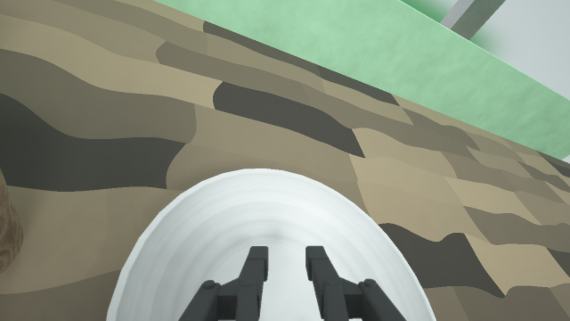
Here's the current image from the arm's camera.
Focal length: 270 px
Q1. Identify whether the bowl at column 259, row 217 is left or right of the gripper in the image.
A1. Left

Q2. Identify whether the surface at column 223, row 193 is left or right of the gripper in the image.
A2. Left

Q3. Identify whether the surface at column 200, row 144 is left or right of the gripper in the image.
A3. Left

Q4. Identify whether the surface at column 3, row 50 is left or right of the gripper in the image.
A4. Left

